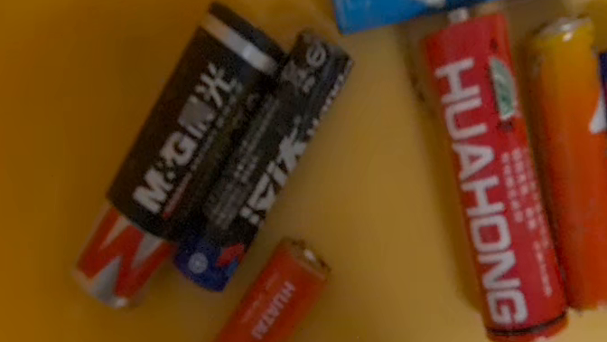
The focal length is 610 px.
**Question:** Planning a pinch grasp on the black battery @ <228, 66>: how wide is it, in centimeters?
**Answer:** Around 1.2 centimeters, I'd say.

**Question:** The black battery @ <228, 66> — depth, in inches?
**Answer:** I'd say 3.4 inches.

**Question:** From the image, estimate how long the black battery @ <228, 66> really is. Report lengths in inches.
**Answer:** Best guess, 1.3 inches.

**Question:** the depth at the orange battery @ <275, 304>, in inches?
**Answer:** The orange battery @ <275, 304> sits about 3.6 inches away.

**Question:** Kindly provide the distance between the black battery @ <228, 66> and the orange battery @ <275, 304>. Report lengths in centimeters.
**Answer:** I'd say 3.4 centimeters.

